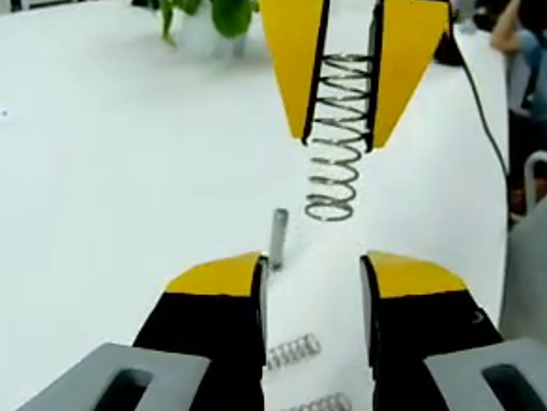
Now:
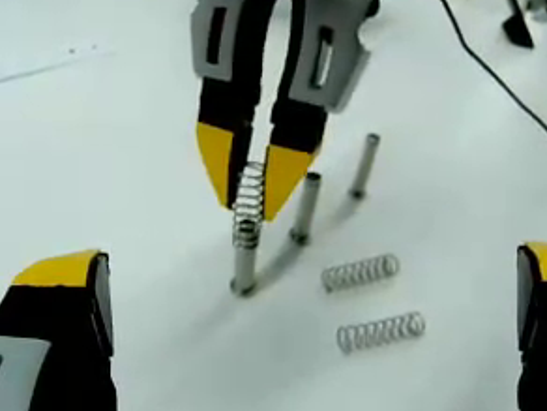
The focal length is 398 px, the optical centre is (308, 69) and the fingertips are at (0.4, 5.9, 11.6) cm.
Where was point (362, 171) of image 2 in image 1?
[275, 248]
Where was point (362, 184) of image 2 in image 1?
[277, 259]
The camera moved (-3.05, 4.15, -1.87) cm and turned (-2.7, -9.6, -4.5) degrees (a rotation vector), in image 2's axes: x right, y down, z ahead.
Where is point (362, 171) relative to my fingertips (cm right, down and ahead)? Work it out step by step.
In image 1: (275, 248)
Lens distortion: too large to triangulate
Estimated depth ≈ 31.7 cm
Right of the camera ≈ 4.5 cm
Down from the camera ≈ 8.4 cm
From the fingertips = (right, down, depth) - fingertips = (4.5, 8.4, 31.7) - (0.4, 5.9, 11.6) = (4.1, 2.5, 20.1) cm
Between the fingers? no
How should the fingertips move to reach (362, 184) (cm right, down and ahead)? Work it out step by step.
In image 1: (277, 259)
Lens distortion: too large to triangulate
Estimated depth ≈ 32.2 cm
Right of the camera ≈ 4.6 cm
Down from the camera ≈ 9.7 cm
From the fingertips = (right, down, depth) - fingertips = (4.6, 9.7, 32.2) - (0.4, 5.9, 11.6) = (4.2, 3.8, 20.6) cm
Between the fingers? no
